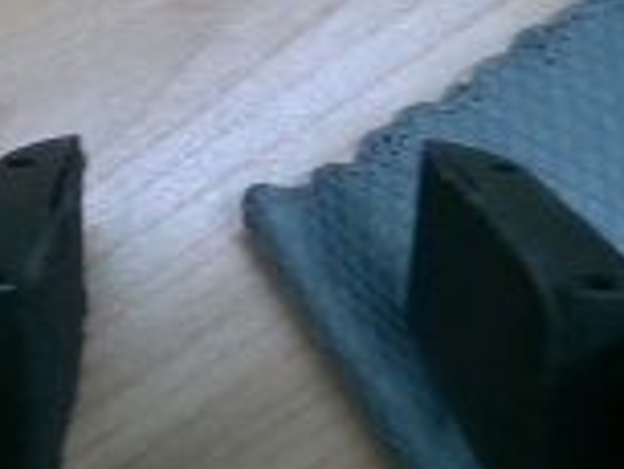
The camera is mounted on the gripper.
**Question:** How far into the scene is point 246,279, counting from the camera? A rough figure will do.
**Answer:** 11 cm

**Question:** How far into the scene is point 344,462, counting from the camera? A rough figure will do.
**Answer:** 11 cm

**Question:** How far into the scene is point 548,377, counting from the camera? A rough figure will do.
**Answer:** 7 cm

**Question:** How far into the scene is point 157,55, counting from the camera? A rough figure will do.
**Answer:** 12 cm

**Question:** How far into the scene is point 104,201, counting from the camera? A rough figure will do.
**Answer:** 11 cm

